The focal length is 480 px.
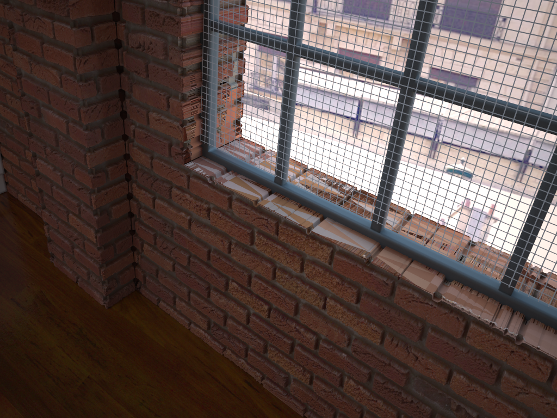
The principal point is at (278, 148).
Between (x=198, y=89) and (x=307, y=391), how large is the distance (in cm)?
96

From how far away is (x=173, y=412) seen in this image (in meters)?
1.48

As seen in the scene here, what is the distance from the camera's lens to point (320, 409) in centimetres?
143

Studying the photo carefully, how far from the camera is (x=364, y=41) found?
4599 mm

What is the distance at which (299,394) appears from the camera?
57.8 inches

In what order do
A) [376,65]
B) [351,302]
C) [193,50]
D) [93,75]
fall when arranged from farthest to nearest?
[93,75]
[193,50]
[351,302]
[376,65]

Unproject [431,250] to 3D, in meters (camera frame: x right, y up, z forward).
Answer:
(0.36, -0.24, 1.14)

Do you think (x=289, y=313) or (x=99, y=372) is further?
(x=99, y=372)

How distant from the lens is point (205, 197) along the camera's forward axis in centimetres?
142

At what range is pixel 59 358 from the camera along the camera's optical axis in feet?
5.28

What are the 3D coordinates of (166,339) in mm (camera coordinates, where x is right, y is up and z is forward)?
(-399, -683, 1710)

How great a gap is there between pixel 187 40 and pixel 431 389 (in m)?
1.08

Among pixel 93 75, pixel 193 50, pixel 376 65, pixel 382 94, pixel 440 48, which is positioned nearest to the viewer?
pixel 376 65

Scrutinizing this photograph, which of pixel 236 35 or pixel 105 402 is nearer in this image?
pixel 236 35

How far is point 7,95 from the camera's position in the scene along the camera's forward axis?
2.04 m

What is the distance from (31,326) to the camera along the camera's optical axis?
1713 millimetres

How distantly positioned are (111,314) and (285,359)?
0.73 m

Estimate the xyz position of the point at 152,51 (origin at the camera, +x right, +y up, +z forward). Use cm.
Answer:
(-35, 27, 135)

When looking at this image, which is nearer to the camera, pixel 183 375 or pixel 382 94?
pixel 183 375

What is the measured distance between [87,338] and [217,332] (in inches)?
18.4

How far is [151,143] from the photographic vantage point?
59.2 inches

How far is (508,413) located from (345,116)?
13.4ft

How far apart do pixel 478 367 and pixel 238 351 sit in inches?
32.7
